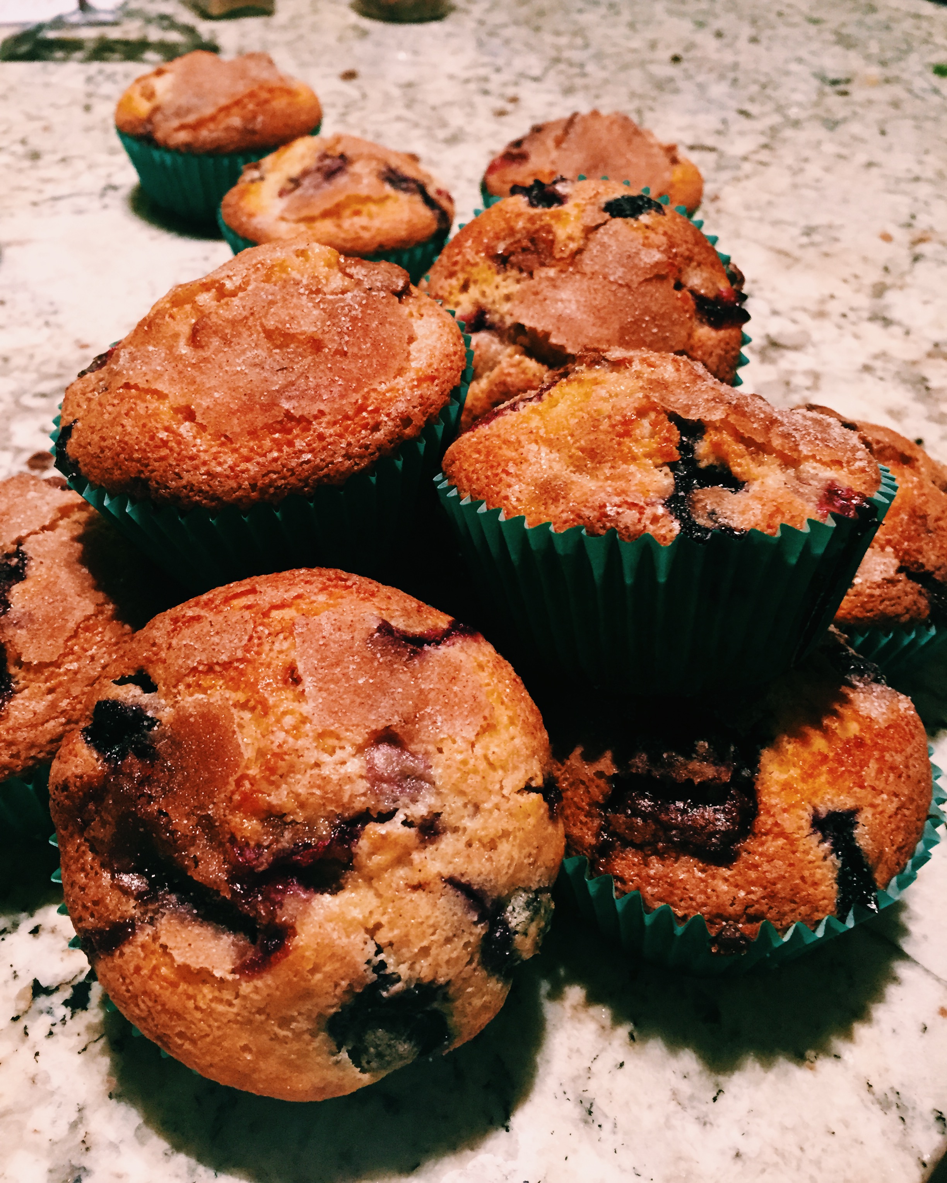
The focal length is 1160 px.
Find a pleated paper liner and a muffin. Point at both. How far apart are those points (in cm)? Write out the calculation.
Pleated paper liner: at (663, 596), depth ≈ 18.1 cm
Muffin: at (307, 833), depth ≈ 15.9 cm
Difference across the image ≈ 6.1 cm
Depth difference = 18.1 − 15.9 = 2.2 cm
Distance = √(difference across the image² + depth difference²) = √(6.1² + 2.2²) = 6.5 cm
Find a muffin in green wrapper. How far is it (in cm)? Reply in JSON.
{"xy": [662, 524], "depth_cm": 17.6}
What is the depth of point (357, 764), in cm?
16.1
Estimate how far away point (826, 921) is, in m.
0.182
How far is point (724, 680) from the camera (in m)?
0.193
